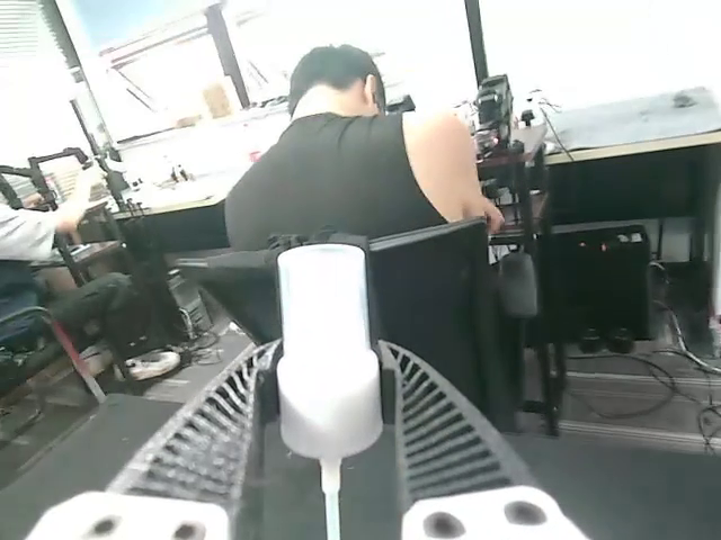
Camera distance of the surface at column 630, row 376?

The surface at column 630, row 376 is at a depth of 1.36 meters.

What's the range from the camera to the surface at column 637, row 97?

The range from the camera to the surface at column 637, row 97 is 1.54 meters.

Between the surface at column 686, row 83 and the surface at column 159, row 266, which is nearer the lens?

Looking at the surface at column 159, row 266 and the surface at column 686, row 83, what sits nearer the lens is the surface at column 686, row 83.

